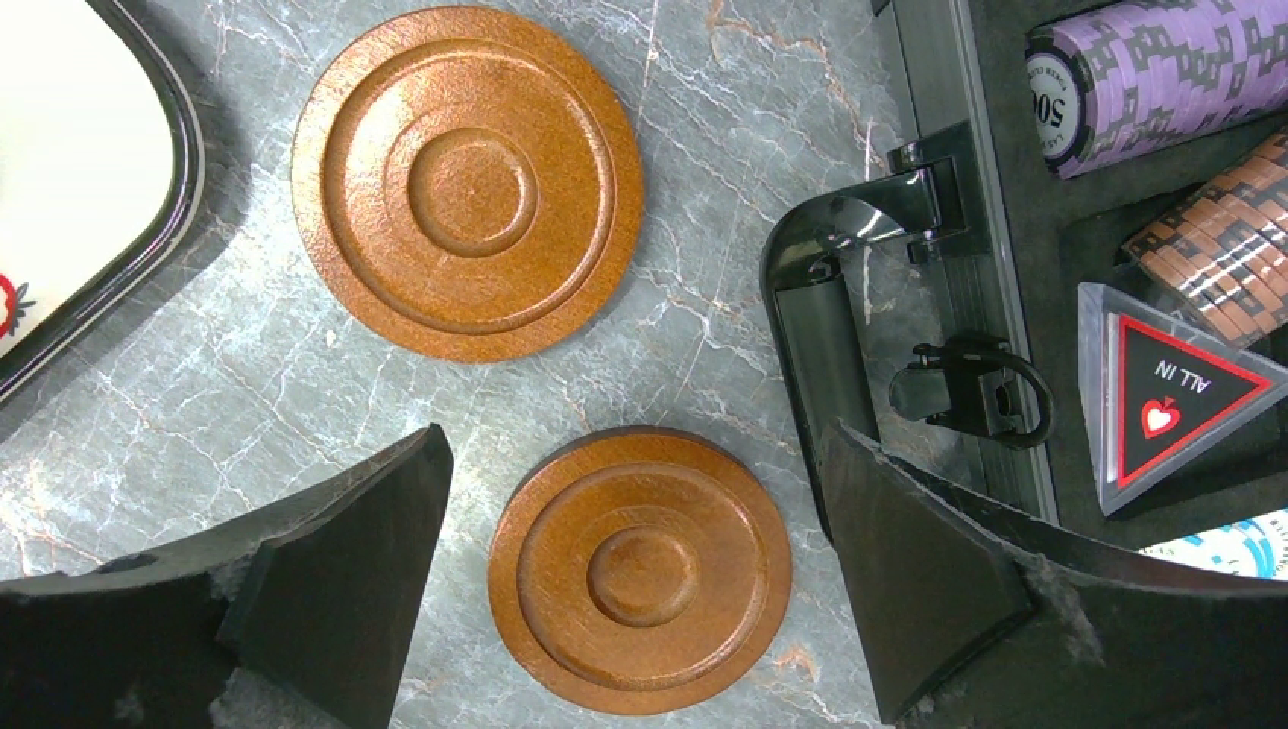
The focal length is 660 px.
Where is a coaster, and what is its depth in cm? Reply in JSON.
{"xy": [641, 553], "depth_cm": 23.8}
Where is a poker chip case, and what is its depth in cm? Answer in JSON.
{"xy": [1062, 220], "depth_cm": 17.8}
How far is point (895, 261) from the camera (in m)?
0.230
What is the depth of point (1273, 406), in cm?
19.8
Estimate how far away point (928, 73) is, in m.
0.188
